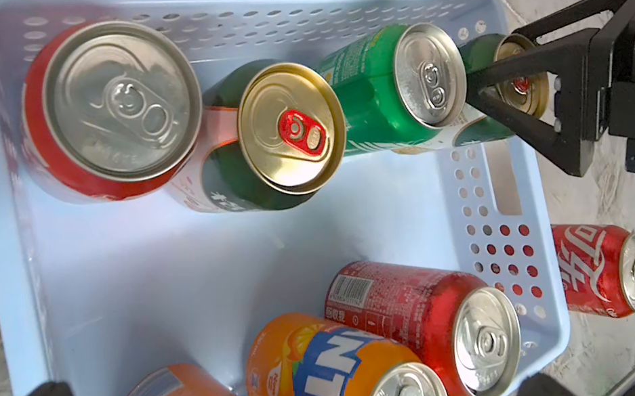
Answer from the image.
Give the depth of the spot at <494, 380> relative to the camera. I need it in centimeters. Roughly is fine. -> about 26 cm
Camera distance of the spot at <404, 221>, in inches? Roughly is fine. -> about 15 in
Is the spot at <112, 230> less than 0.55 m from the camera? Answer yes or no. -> yes
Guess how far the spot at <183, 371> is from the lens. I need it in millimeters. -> about 260 mm
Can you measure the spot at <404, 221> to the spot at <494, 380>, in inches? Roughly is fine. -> about 6 in
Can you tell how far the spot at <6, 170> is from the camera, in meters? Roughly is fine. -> about 0.16 m
